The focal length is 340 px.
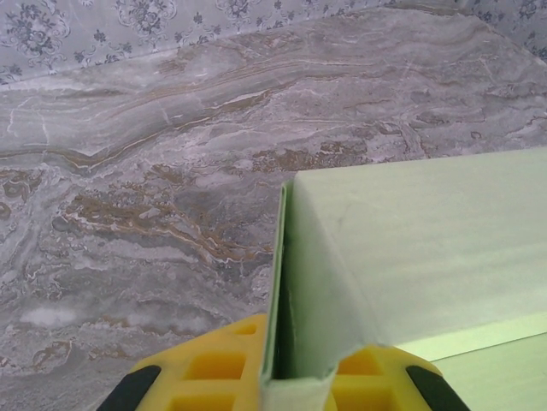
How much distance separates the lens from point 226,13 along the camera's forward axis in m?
0.42

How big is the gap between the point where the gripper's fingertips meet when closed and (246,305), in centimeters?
15.5

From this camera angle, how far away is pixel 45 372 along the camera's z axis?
0.20 metres

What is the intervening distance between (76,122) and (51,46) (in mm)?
102

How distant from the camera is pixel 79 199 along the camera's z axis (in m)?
0.27

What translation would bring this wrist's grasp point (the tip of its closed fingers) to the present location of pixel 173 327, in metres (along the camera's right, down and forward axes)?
(-0.072, 0.048, 0.134)

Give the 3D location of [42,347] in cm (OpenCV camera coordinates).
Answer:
(-15.0, 9.0, 21.1)

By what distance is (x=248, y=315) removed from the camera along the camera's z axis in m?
0.24

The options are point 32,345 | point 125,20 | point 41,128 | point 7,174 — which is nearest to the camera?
point 32,345

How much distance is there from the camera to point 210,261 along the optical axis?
256mm

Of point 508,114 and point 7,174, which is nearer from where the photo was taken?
point 7,174

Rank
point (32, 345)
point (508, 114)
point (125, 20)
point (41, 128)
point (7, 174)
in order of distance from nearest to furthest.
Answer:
1. point (32, 345)
2. point (7, 174)
3. point (41, 128)
4. point (125, 20)
5. point (508, 114)

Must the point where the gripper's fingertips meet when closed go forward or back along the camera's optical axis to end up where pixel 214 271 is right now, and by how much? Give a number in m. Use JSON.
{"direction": "forward", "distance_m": 0.159}

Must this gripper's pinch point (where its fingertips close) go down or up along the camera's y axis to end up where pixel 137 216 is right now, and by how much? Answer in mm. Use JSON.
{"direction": "up", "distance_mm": 27}

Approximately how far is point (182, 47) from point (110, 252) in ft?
0.88

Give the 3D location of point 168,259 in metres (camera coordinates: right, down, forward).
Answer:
(-0.082, 0.041, 0.253)

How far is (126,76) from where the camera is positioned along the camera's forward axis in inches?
14.11

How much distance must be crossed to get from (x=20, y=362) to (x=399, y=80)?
0.46 metres

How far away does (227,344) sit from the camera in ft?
0.23

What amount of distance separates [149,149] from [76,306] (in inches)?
5.78

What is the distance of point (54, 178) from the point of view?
0.28 m

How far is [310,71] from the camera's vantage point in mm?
405

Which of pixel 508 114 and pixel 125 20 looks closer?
pixel 125 20

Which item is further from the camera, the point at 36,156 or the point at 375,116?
the point at 375,116

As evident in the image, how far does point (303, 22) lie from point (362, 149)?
23.7 centimetres

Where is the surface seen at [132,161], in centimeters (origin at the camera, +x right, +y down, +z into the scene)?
(-12.9, -4.0, 29.8)

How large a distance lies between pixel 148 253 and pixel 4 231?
108 millimetres
